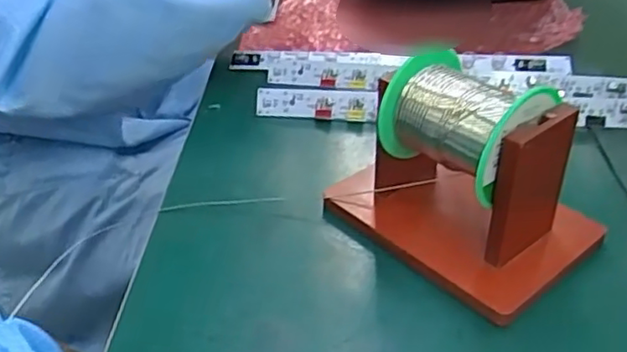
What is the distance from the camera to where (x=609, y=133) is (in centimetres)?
47.4

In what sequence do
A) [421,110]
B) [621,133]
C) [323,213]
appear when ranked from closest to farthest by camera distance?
[421,110], [323,213], [621,133]

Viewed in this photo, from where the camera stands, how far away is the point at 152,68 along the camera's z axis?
1.707ft

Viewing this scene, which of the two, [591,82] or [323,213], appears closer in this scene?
[323,213]

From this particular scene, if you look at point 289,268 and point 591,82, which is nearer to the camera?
point 289,268

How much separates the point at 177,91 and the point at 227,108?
317 mm

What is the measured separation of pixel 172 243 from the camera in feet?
1.230

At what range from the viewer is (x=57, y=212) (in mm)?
672

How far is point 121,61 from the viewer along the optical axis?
501 mm

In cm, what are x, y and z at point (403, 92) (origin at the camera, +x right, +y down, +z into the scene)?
(5.0, -4.7, 35.9)

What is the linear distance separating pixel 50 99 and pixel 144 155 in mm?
243

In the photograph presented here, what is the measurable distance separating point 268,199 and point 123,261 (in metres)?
0.326

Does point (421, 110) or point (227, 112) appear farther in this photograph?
point (227, 112)

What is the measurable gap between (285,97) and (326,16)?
185mm

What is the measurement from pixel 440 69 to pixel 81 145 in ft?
1.553

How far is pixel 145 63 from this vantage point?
0.512 meters

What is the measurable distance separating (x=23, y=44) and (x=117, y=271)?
0.919ft

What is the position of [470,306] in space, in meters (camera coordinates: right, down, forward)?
(0.081, 0.067, 0.331)

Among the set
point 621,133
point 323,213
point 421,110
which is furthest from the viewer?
point 621,133

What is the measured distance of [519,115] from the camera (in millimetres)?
315

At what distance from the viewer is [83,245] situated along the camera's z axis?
67.3 centimetres

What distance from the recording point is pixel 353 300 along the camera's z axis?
0.342 metres

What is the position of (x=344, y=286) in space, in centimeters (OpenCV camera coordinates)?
(1.7, 6.0, 35.2)
